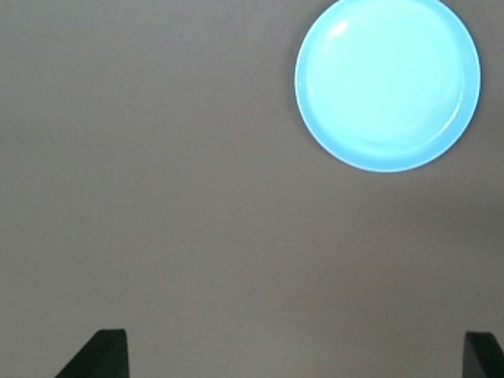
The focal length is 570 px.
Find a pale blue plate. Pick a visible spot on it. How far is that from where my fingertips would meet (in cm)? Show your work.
Where the fingertips would meet: at (295, 364), depth ≈ 16.4 cm
Pale blue plate: at (387, 83), depth ≈ 58.5 cm
Ahead = object depth - fingertip depth = 58.5 - 16.4 = 42.1 cm
Right of the fingertips ≈ 6.8 cm
Down from the fingertips ≈ -13.0 cm
Distance = √(ahead² + right² + down²) = √(42.1² + 6.8² + (-13.0)²) = 44.6 cm
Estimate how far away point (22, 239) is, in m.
0.653
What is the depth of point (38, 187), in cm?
64.0
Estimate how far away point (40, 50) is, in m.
0.612
